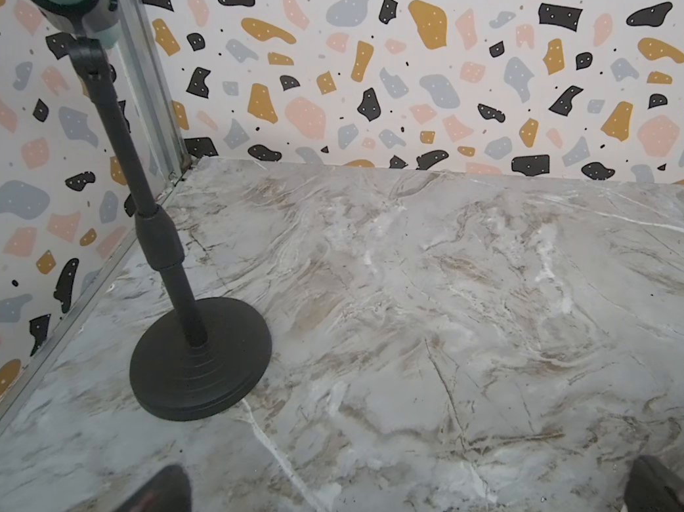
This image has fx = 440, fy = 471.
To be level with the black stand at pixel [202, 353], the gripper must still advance 23.5 centimetres.
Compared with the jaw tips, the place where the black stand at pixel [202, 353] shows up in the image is higher.
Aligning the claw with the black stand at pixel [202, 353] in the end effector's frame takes 17.0 centimetres left and 16.1 centimetres down.
